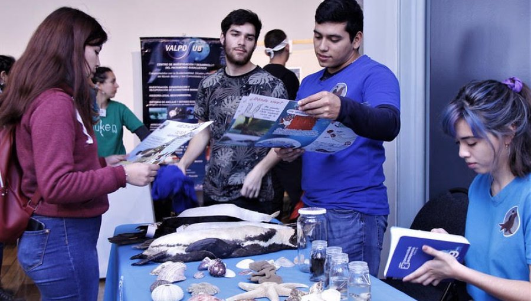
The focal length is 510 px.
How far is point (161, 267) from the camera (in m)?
1.559
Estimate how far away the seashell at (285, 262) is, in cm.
162.9
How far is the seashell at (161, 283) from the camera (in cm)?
141.6
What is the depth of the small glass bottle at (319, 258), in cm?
146.7
